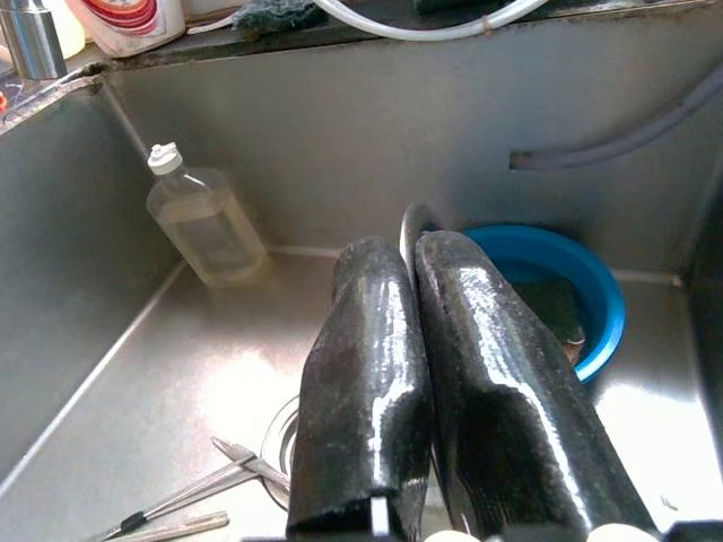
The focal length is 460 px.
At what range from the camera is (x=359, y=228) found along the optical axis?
17.78 inches

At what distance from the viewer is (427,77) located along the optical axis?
0.32 metres

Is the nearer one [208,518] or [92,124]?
[208,518]

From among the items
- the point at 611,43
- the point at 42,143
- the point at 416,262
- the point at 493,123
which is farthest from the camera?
the point at 42,143

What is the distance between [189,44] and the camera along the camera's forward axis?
39.0 cm

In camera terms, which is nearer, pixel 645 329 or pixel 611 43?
pixel 611 43

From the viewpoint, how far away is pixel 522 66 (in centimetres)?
29.3

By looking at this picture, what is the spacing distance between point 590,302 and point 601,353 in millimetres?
55

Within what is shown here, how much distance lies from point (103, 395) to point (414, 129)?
15.44 inches

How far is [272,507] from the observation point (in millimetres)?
331

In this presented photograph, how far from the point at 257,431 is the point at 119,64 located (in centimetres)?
36.3

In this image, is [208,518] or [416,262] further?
[208,518]

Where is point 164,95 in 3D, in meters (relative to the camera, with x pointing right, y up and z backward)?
(-0.184, 0.159, -0.422)

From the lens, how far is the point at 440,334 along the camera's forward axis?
0.07m

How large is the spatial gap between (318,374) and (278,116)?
367 millimetres

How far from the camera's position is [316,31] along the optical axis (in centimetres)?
32.9

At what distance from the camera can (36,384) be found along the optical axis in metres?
0.41

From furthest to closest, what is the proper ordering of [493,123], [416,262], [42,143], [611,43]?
[42,143] → [493,123] → [611,43] → [416,262]

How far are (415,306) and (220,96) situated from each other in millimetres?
388

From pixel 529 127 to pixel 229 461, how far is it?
35.0 centimetres

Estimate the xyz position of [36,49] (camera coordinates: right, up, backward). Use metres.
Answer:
(-0.166, 0.111, -0.230)

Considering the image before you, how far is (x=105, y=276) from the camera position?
45.5 centimetres

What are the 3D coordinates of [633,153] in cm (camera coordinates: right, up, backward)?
(18.7, 7.6, -30.4)
